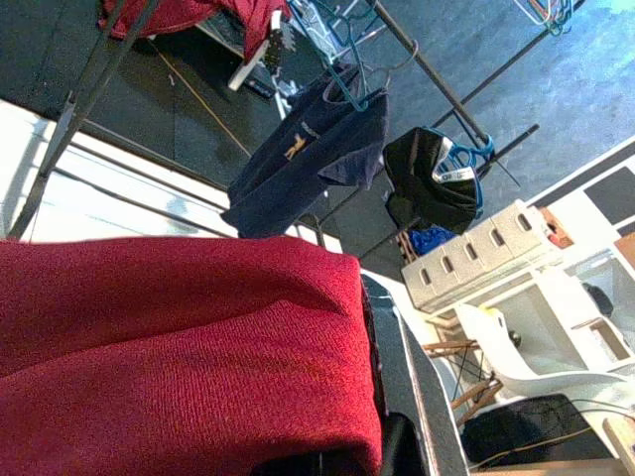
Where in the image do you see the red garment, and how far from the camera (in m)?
(180, 347), 0.066 m

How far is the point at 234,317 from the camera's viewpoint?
74 millimetres

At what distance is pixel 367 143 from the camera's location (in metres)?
0.919

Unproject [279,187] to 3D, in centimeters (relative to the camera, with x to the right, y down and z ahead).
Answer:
(-10.7, -12.5, 102.4)

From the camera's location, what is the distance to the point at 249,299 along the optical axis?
7.5cm

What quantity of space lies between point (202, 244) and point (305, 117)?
0.973m

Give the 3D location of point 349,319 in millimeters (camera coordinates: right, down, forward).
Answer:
(5, 14, 68)

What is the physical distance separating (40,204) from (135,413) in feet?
3.795

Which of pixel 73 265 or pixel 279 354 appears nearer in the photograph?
pixel 279 354

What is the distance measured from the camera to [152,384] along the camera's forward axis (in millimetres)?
61

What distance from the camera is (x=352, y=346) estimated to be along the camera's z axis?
0.064 m

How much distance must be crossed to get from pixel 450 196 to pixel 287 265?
1.203 m

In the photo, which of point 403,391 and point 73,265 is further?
point 73,265

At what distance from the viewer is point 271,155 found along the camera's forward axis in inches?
42.12

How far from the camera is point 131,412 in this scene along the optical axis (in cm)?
6.0

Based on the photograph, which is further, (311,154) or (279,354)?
(311,154)

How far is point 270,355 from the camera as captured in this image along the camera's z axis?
6.2 centimetres
